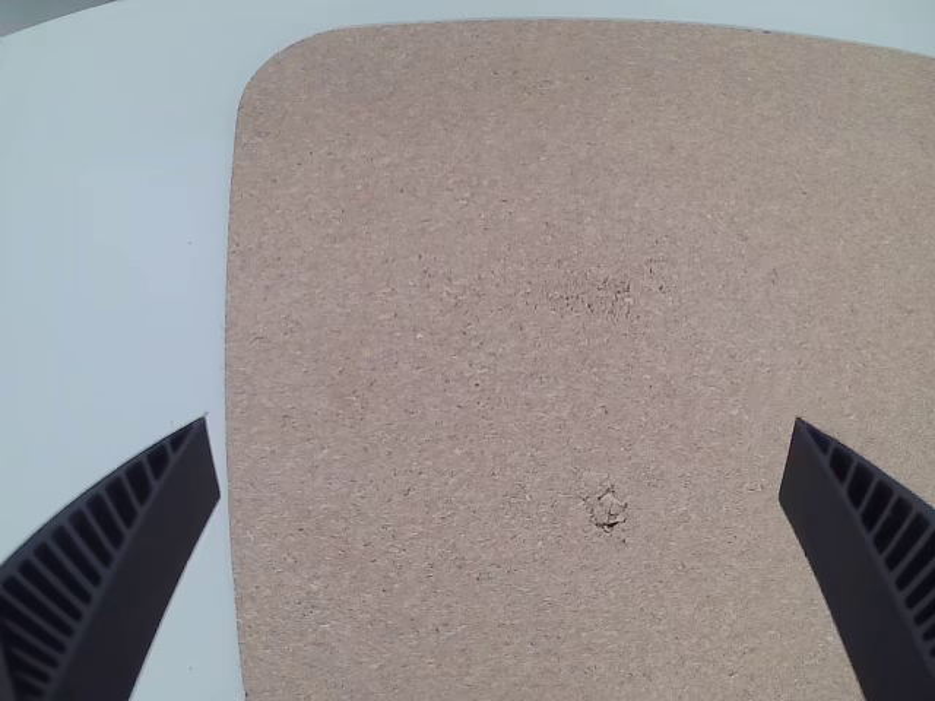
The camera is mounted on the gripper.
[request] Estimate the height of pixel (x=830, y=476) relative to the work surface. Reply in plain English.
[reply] Its height is 5.7 inches.
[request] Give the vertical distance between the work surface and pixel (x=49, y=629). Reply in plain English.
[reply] Its height is 6.6 inches.
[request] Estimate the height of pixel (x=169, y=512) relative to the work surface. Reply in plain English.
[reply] It's 5.4 inches up.
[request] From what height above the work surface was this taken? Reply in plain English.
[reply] It's 10.0 inches up.
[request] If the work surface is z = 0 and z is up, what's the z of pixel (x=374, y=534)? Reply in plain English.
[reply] It's 0.0 inches up.
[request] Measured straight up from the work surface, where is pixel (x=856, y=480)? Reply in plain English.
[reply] Its height is 5.8 inches.
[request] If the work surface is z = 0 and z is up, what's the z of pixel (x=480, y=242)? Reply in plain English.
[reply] Its height is 0.0 inches.
